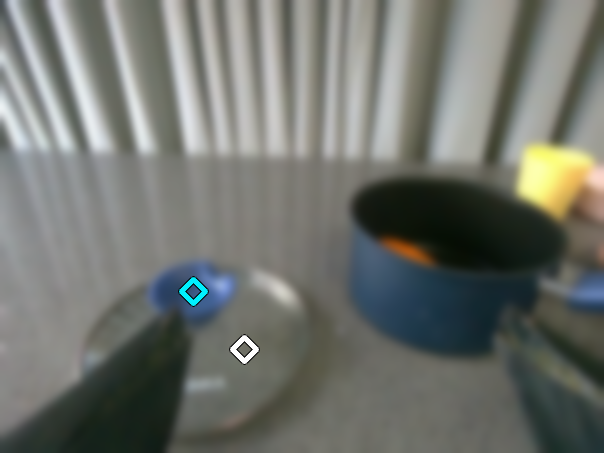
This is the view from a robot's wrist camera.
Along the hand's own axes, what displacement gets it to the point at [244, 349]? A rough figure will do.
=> left: 52 mm, down: 154 mm, forward: 129 mm
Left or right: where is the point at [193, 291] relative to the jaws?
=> left
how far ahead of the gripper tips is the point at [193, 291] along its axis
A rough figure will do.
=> 148 mm
